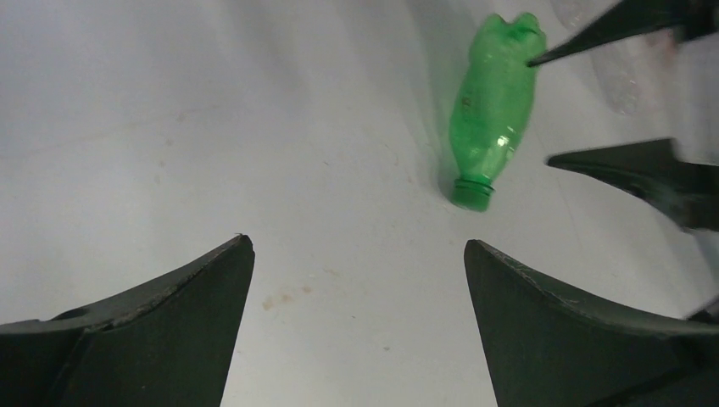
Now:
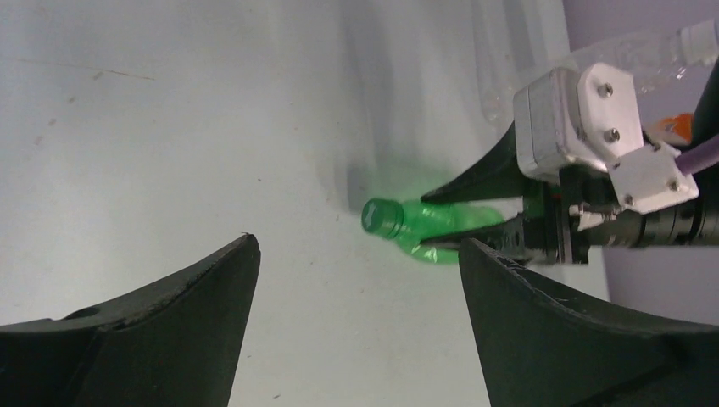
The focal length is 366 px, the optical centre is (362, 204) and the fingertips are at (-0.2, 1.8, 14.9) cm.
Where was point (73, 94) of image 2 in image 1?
[169, 138]
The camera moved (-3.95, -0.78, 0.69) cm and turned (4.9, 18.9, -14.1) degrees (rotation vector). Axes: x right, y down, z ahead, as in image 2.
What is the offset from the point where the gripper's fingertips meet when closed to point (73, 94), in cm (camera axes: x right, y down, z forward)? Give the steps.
Match in image 1: (169, 138)
Lens distortion: small
Corrected for the turn = (169, 138) rotated by (-4.9, -18.9, 14.1) degrees = (9, 83)
Shift in x = 9 - 73 = -64 px
Pixels from centre = 9 - 362 = -353 px
Depth = (focal length · move right - pixels from centre · move ahead) / shift = (366 · (-3.95) - (-353) · 0.69) / (-64) = (-1445.7 - (-243.57)) / (-64) = -1202.13 / (-64) = 18.8 cm
Right of the camera ≈ -15.0 cm
Down from the camera ≈ -5.8 cm
Offset = (right, down, depth) - fingertips = (-15.0, -5.8, 18.8) - (-0.2, 1.8, 14.9) = (-14.8, -7.6, 3.9) cm
Is that point where the fingertips would close? no
